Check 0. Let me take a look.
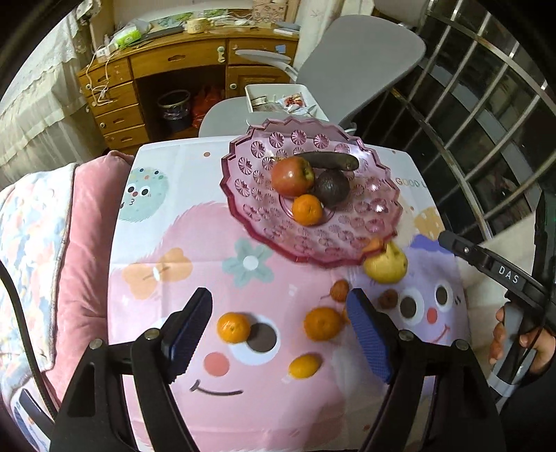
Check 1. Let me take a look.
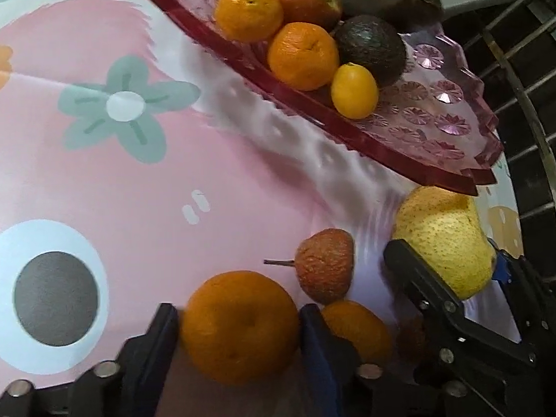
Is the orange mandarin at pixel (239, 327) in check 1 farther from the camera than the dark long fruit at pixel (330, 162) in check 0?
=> no
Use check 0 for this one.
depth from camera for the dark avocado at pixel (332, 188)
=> 12.0 inches
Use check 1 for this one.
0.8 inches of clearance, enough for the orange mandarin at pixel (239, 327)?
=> no
